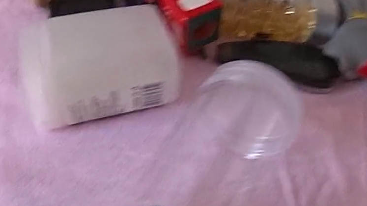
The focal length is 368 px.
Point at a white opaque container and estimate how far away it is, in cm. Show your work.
Pixel: (105, 68)
Edge pixels: (22, 80), (176, 46)
Apparent span = sqrt((176 - 22)^2 + (80 - 46)^2) = 158 px
Actual span: about 8.3 cm
Distance from the camera = focal length * actual span / apparent span = 368 * 8.3 / 158 = 19.3 cm
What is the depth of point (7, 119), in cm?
21.2
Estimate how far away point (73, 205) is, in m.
0.178
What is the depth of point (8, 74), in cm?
23.6
